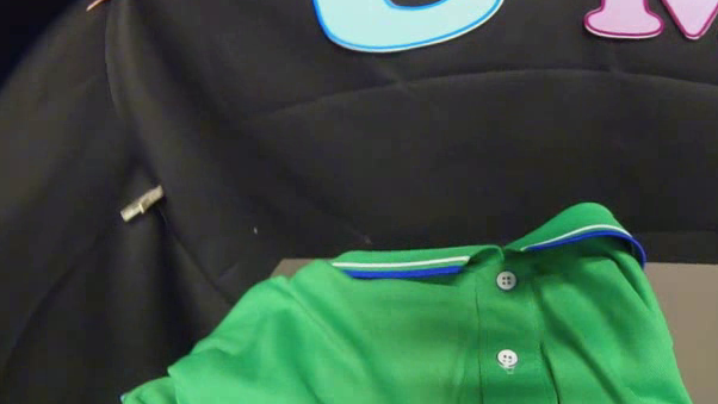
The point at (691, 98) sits 0.46 m from the camera.
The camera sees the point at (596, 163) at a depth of 0.59 m.
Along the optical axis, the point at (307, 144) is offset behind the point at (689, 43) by 0.35 m.
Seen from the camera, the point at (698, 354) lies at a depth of 0.13 m.
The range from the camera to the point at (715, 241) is 0.55 m.
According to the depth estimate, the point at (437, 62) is 0.60 m from the camera.
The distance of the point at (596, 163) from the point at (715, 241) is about 0.34 m.
